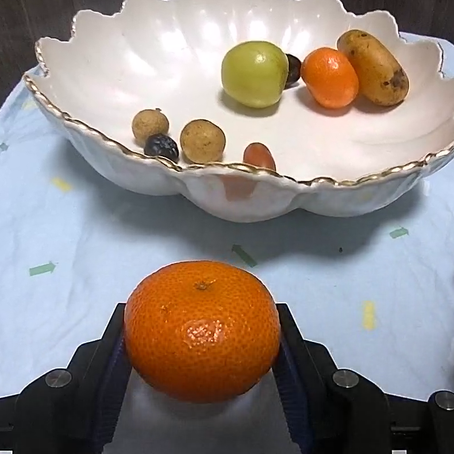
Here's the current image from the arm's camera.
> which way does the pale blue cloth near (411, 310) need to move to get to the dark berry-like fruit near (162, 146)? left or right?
left
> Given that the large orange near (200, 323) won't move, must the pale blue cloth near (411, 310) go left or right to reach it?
left
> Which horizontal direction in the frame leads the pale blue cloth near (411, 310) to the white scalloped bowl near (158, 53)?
left
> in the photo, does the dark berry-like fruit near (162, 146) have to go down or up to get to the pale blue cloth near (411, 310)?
down
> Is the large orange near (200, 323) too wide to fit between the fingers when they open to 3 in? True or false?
False.
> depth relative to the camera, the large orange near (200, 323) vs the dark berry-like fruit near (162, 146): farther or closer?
closer
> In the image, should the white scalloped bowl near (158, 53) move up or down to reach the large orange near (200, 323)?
down
